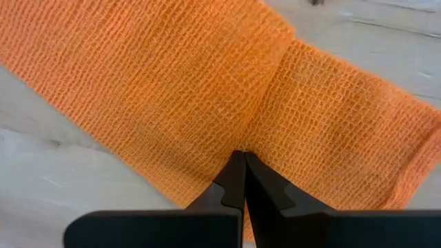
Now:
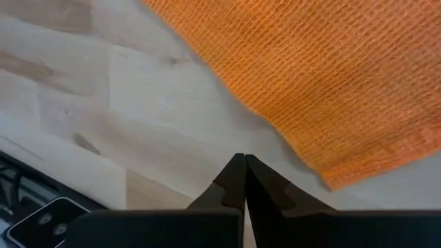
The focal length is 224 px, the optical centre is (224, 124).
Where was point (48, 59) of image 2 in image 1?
out of view
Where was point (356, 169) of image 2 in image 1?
hidden
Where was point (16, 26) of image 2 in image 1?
out of view
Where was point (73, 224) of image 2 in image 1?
on the gripper
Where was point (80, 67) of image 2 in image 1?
out of view
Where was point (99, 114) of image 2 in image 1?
out of view
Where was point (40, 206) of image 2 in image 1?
out of view
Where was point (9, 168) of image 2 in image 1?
out of view
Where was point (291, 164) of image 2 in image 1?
hidden
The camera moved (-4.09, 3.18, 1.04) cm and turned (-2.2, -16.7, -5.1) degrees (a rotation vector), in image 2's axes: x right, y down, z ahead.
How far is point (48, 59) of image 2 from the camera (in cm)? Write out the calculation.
Same point in image 1: out of view, so can't triangulate
Depth ~ 16.3 cm
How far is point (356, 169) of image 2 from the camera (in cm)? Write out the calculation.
Same point in image 1: hidden, so can't triangulate
Depth ~ 10.1 cm
